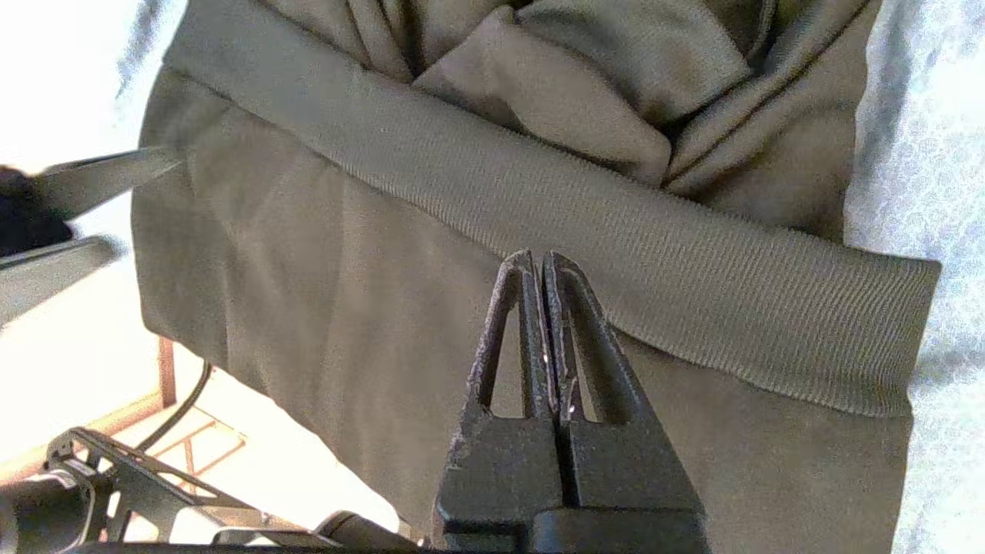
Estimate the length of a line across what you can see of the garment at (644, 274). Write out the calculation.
Physical size ≈ 44.6 cm
Endpoints: (138, 268), (935, 279)
Apparent size = √((935 - 138)² + (279 - 268)²) = 797 px
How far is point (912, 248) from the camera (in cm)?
19.7
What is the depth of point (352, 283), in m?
0.27
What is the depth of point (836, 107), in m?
0.19
